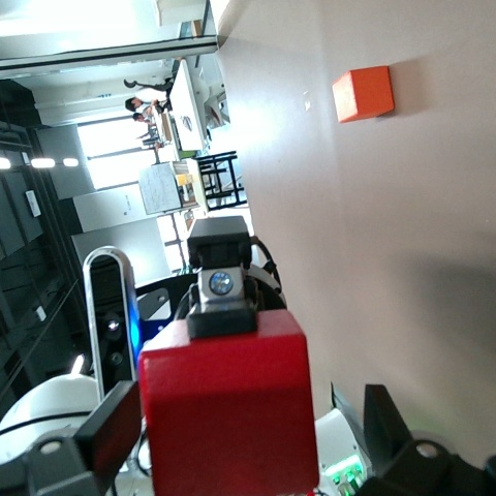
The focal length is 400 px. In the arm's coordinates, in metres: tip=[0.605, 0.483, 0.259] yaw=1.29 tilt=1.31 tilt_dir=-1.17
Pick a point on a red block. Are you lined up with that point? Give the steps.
Red block: at (228, 400)
Spot straight below the gripper: (256, 395)
Gap right in the picture ≈ 0.001 m
Gap up in the picture ≈ 0.006 m
Picture right, in the arm's axes = (cos(yaw), sin(yaw)) = (cos(1.29), sin(1.29)) = (0.277, 0.961)
Picture up, in the arm's axes = (-sin(yaw), cos(yaw)) = (-0.961, 0.277)
Move = gap right × picture right + gap up × picture up = 0.001 × (0.277, 0.961) + 0.006 × (-0.961, 0.277) = (-0.005, 0.003) m
New position = tip + move = (0.605, 0.483) + (-0.005, 0.003) = (0.600, 0.486) m
Length of the move = √((-0.005)² + 0.003²) = 0.006 m
Lined up (within 0.02 m)? 0.006 < 0.02, so yes
